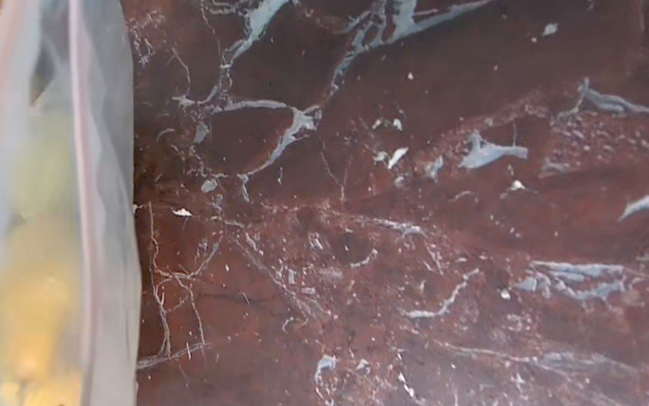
For this image, is the surface at [268, 164] less than 5 inches away from the camera?
(A) No
(B) Yes
A
Camera distance of the surface at [246, 70]?
(A) 20.5 inches
(B) 11.6 inches
B
What's the z-distance of the surface at [410, 173] from the camera?
(A) 9.8 inches
(B) 56.9 inches
(C) 31.7 inches
(D) 17.6 inches
A
Say the depth of the surface at [237, 279].
(A) 11.7 inches
(B) 7.0 inches
A
Estimate the distance that separates the surface at [237, 279] and the surface at [491, 375].
(A) 2.8 inches
(B) 0.8 inches
(C) 1.4 inches
(D) 5.4 inches
D
camera to the surface at [363, 386] distance pls
(A) 4.8 inches
(B) 10.3 inches
B
Quick one: the surface at [491, 375] or the surface at [257, 393], which is farther out from the camera?
(A) the surface at [491, 375]
(B) the surface at [257, 393]
B
From the surface at [268, 164], how far is the surface at [257, 393]?
(A) 2.3 inches
(B) 4.7 inches
B
